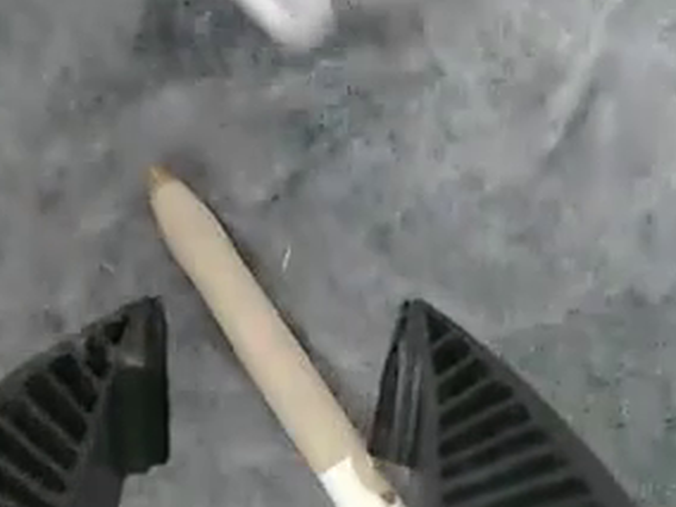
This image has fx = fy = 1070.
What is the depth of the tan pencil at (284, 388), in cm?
19.9
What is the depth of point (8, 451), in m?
0.106
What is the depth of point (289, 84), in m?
0.218
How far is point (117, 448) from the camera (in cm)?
11.9
